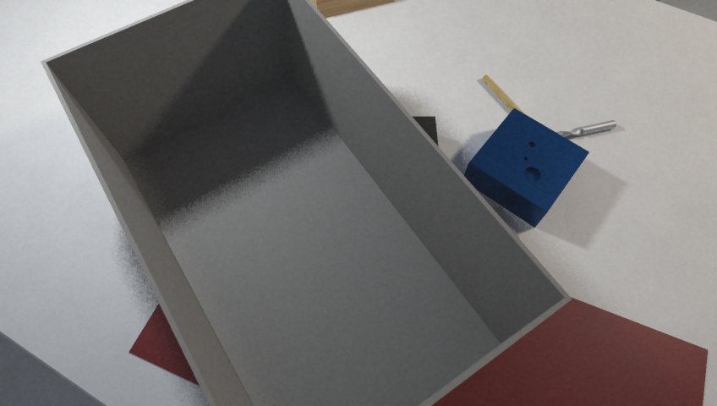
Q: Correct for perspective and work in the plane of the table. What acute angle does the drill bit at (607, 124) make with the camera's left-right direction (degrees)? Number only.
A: 14
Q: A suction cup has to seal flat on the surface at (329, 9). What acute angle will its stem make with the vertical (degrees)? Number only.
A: 90
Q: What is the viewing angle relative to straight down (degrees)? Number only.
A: 27
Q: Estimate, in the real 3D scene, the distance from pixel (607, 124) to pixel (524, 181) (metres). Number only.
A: 0.150
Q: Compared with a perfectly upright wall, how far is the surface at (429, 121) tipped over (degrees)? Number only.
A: 90
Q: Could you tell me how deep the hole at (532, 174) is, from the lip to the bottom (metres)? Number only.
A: 0.005
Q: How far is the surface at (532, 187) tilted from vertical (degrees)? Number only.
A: 90
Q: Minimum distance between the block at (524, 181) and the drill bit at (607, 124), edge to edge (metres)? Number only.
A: 0.005
